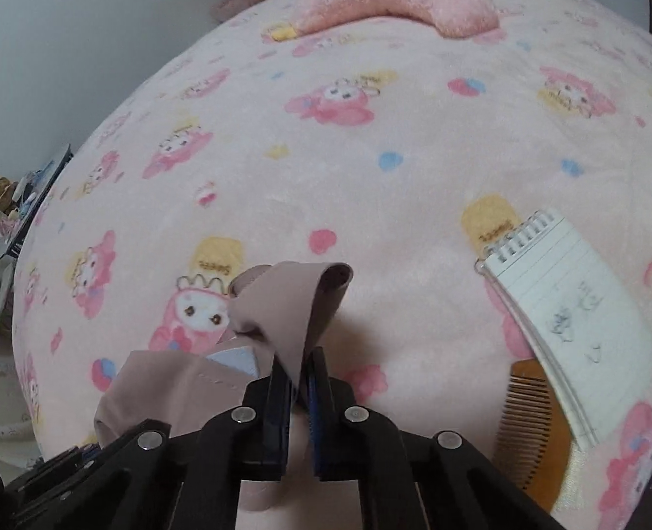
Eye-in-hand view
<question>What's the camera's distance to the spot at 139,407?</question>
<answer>Around 11.2 cm</answer>
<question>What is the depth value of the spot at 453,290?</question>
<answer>Around 15.4 cm</answer>
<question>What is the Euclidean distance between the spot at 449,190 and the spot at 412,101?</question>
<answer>Around 9.4 cm</answer>
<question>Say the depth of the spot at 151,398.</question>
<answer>Around 11.5 cm</answer>
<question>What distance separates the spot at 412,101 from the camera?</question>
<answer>Around 21.4 cm</answer>
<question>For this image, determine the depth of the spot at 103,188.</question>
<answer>Around 30.0 cm</answer>
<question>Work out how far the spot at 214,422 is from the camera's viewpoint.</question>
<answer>Around 6.9 cm</answer>
